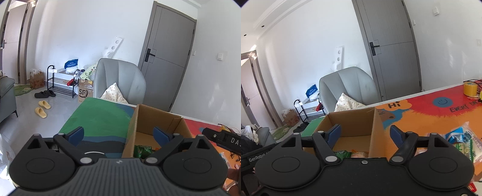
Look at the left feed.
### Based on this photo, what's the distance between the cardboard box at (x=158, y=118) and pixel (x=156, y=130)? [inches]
About 8.3 inches apart.

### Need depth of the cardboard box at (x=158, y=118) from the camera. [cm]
About 32.4 centimeters from the camera.

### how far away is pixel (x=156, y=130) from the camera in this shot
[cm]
Its depth is about 12.6 centimeters.

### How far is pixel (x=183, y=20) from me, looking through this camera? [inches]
52.7 inches from the camera.

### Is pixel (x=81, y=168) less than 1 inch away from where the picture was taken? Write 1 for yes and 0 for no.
0

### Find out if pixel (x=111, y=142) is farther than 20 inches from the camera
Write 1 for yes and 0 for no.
0

